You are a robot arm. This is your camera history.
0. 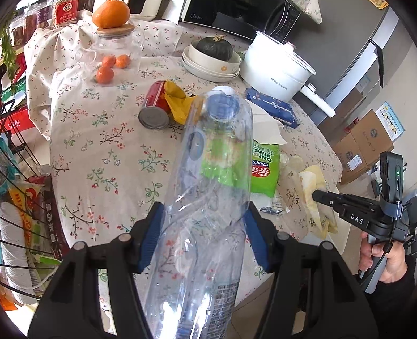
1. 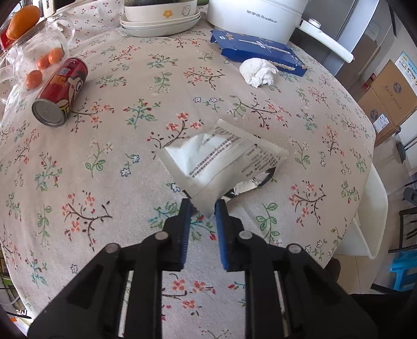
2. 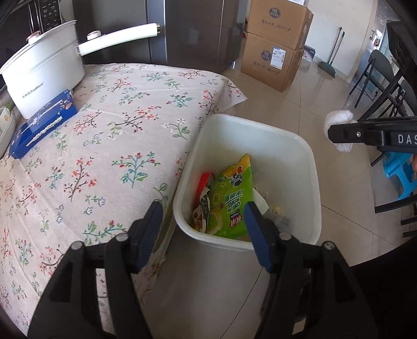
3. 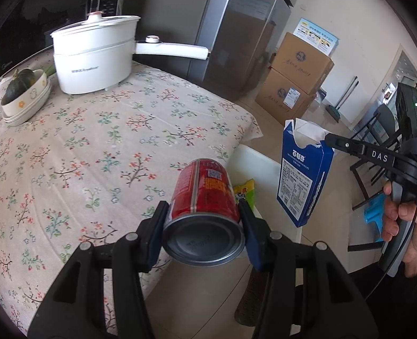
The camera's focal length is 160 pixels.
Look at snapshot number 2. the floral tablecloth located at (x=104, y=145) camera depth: 0.179 m
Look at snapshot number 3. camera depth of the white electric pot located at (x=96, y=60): 0.221 m
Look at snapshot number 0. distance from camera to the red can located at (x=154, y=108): 0.224 m
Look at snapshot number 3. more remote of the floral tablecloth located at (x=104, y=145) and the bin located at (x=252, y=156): the bin
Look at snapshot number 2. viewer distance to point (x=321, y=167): 0.599 m
